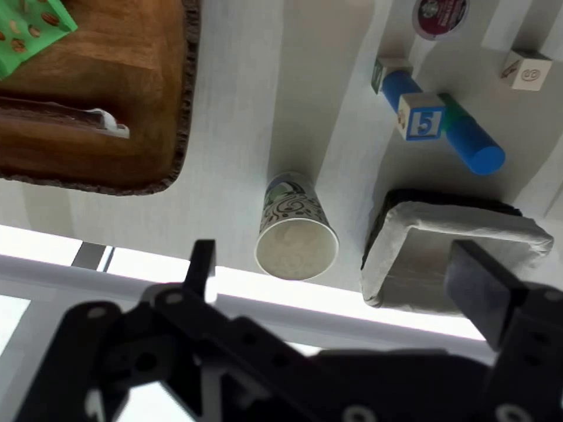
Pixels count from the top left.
### Which one is deeper in the image, the spot at (x=363, y=242) or the blocks @ (x=424, y=122)? Use a full sentence.
Comparing how far the blocks @ (x=424, y=122) and the spot at (x=363, y=242) are from the camera, the farther is the spot at (x=363, y=242).

### Give me the range from the camera to the spot at (x=281, y=255). Use a full sentence.
The spot at (x=281, y=255) lies at roughly 18.3 inches from the camera.

### depth from camera for the spot at (x=464, y=87)
Use a full sentence.
Judging by eye, the spot at (x=464, y=87) is 18.7 inches from the camera.

### camera to the spot at (x=231, y=197) distance pls
Use a full sentence.
In this image, the depth of the spot at (x=231, y=197) is roughly 21.4 inches.

### Check which of the spot at (x=381, y=82) and the spot at (x=214, y=327) is farther from the camera. Use a full sentence.
Depth comparison of the spot at (x=381, y=82) and the spot at (x=214, y=327): the farther is the spot at (x=381, y=82).

### Between the spot at (x=231, y=197) and the blocks @ (x=424, y=122), what's the distance? Use a full sentence.
The distance from the spot at (x=231, y=197) to the blocks @ (x=424, y=122) is 10.3 inches.

### How far away does the spot at (x=290, y=114) sit from the point where this was shot? Use a full sentence.
The estimated depth of the spot at (x=290, y=114) from the camera is 18.9 inches.

